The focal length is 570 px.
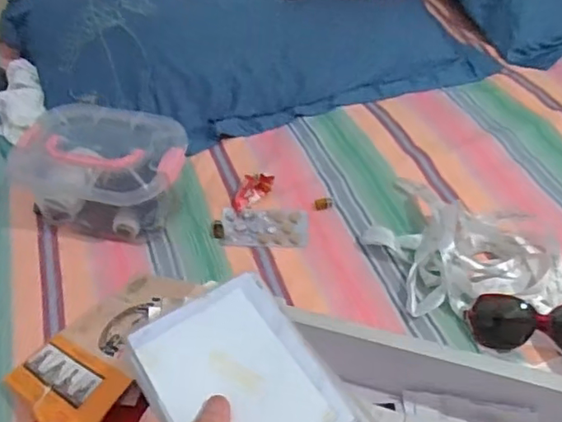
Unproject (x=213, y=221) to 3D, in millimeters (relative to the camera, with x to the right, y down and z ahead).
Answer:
(-86, 13, 729)

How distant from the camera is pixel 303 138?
854 millimetres

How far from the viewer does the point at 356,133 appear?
2.772ft

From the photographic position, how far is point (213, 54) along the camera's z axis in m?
0.889

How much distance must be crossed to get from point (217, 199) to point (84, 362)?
28.6 centimetres

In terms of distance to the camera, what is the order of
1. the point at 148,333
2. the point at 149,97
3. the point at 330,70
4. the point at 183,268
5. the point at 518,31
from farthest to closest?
the point at 518,31
the point at 330,70
the point at 149,97
the point at 183,268
the point at 148,333

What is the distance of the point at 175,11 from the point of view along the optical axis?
90.9 centimetres

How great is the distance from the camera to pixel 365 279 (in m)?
0.660

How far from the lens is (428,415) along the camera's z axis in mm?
526

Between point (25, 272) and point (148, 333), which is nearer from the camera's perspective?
point (148, 333)

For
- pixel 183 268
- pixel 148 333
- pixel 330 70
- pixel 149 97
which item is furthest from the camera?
pixel 330 70

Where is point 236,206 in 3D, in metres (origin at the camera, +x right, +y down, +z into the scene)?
(-0.057, -0.006, 0.748)

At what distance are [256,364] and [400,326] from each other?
265mm

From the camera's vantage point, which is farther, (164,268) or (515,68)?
(515,68)

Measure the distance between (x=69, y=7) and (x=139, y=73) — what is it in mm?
176

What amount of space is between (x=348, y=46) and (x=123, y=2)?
0.366 m

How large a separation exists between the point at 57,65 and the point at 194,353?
0.622 meters

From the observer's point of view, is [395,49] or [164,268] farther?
[395,49]

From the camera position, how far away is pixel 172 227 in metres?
0.723

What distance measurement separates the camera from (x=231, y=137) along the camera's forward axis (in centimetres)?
85.8

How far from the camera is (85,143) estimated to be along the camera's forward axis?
0.726 m

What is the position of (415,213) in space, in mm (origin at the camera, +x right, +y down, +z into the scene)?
(169, 4, 713)

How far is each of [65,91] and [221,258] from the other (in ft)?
1.207
